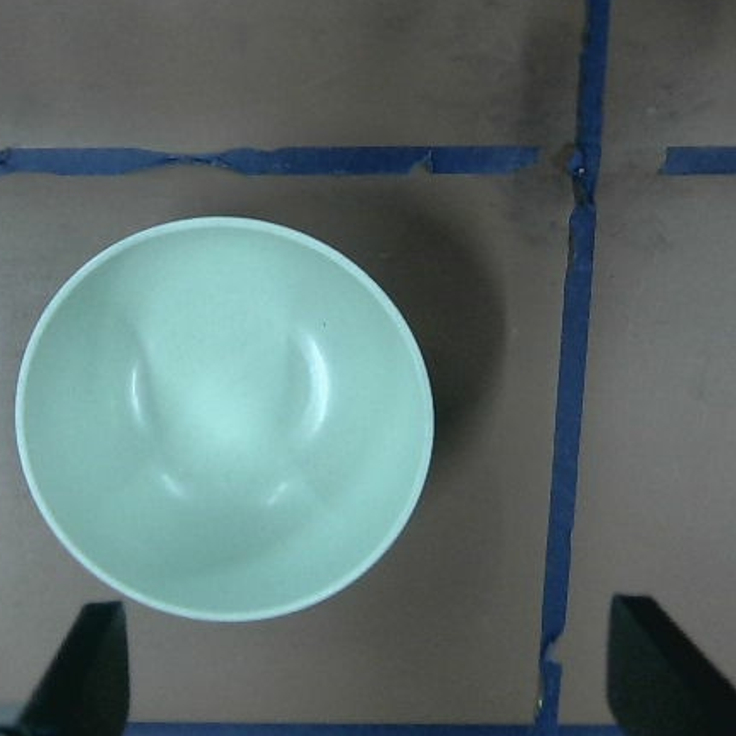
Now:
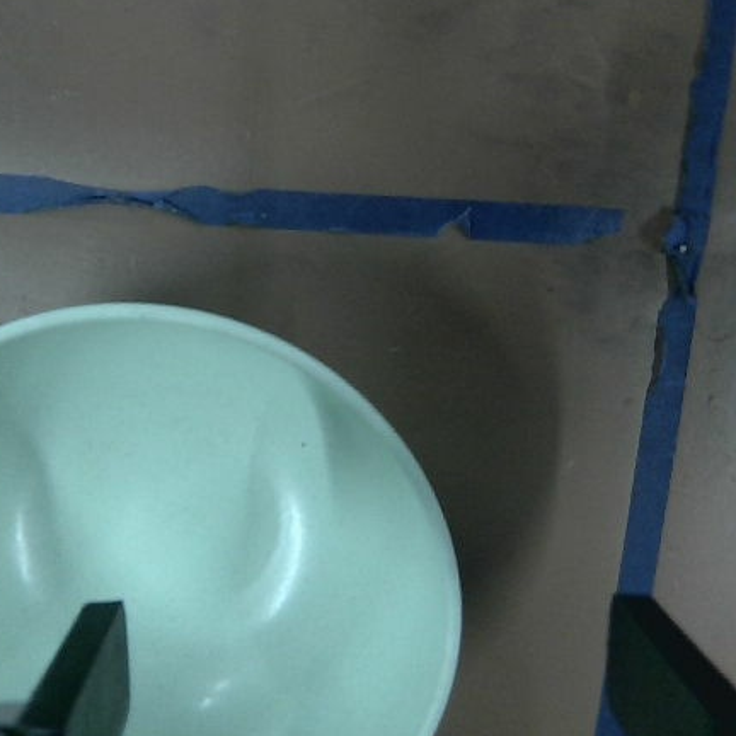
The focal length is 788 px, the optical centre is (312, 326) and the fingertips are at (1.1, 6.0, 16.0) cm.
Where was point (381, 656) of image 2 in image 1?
[384, 461]
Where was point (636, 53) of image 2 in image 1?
[539, 37]
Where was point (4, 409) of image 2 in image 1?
[119, 307]
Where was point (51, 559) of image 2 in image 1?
[152, 418]
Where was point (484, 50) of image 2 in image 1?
[434, 41]
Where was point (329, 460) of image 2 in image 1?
[343, 333]
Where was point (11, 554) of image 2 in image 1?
[127, 414]
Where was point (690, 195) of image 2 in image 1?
[585, 133]
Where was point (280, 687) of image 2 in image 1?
[317, 494]
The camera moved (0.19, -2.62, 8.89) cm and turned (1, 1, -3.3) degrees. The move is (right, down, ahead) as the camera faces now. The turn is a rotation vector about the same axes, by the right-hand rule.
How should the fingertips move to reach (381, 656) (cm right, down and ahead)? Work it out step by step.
Same point in image 1: (384, 461)
Lens distortion: small
Without the rotation = (384, 461) rotated by (-1, -1, 3.3) degrees = (362, 479)
Parallax in y = 479 − 656 = -177 px
Pixels from centre = 479 − 326 = 153 px
Depth = (focal length × move down − pixels from centre × move ahead) / parallax = (788 × (-2.62) − 153 × 8.89) / (-177) = (-2064.56 − 1360.17) / (-177) = -3424.73 / (-177) = 19.3 cm
Right of the camera = (x − centre x) × depth / focal length = (381 − 312) × 19.3 / 788 = 1.7 cm
Down from the camera = (y − centre y) × depth / focal length = (656 − 326) × 19.3 / 788 = 8.1 cm
Offset = (right, down, depth) − fingertips = (1.7, 8.1, 19.3) − (1.1, 6.0, 16.0) = (0.6, 2.1, 3.3) cm
Between the fingers? no
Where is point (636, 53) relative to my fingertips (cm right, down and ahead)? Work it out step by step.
Same point in image 1: (539, 37)
Lens distortion: small
Without the rotation = (539, 37) rotated by (-1, -1, 3.3) degrees = (539, 67)
Parallax in x = 539 − 636 = -97 px
Pixels from centre = 539 − 312 = 227 px
Depth = (focal length × move right − pixels from centre × move ahead) / parallax = (788 × 0.19 − 227 × 8.89) / (-97) = (149.72 − 2018.03) / (-97) = -1868.31 / (-97) = 19.3 cm
Right of the camera = (x − centre x) × depth / focal length = (636 − 312) × 19.3 / 788 = 7.9 cm
Down from the camera = (y − centre y) × depth / focal length = (53 − 326) × 19.3 / 788 = -6.7 cm
Offset = (right, down, depth) − fingertips = (7.9, -6.7, 19.3) − (1.1, 6.0, 16.0) = (6.8, -12.7, 3.3) cm
Between the fingers? no
